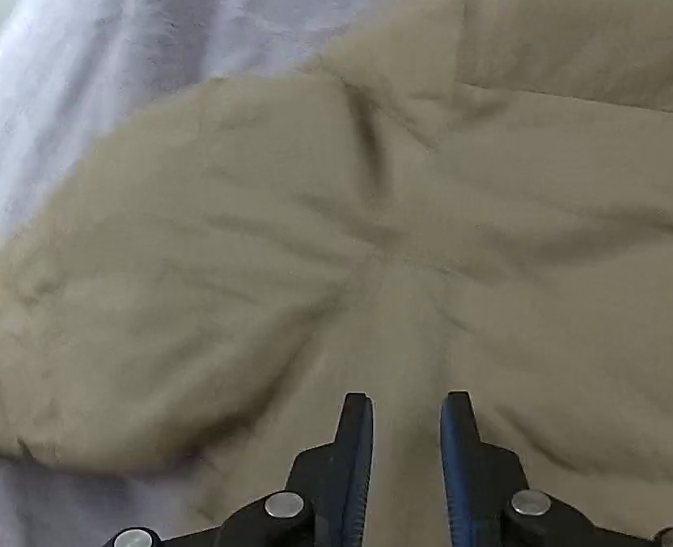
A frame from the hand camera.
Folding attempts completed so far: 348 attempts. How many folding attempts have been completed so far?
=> 348 attempts
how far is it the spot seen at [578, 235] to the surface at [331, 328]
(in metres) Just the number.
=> 0.086
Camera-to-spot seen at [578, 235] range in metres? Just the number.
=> 0.142
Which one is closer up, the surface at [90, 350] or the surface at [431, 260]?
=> surface at [431, 260]
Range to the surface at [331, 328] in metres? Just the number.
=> 0.164
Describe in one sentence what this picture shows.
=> A black two-fingered gripper is held over a wrinkled khaki piece of fabric with seams, which lies on a soft pale lavender cloth.
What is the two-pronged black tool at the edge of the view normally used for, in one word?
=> Gripping
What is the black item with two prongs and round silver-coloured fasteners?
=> It is a two-fingered gripper.
